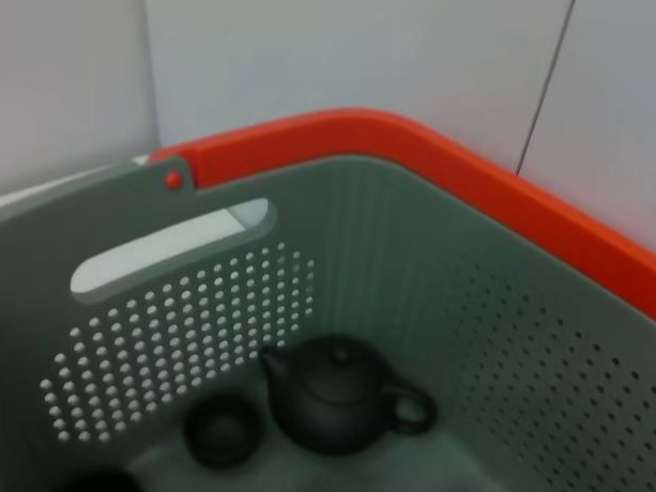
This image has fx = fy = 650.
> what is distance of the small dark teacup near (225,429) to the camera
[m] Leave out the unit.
0.404
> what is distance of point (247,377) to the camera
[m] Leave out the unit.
0.434
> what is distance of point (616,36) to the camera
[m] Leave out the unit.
0.268
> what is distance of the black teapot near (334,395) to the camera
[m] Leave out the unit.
0.393
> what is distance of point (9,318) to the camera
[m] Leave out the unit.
0.291
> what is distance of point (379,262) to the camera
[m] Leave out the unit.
0.400
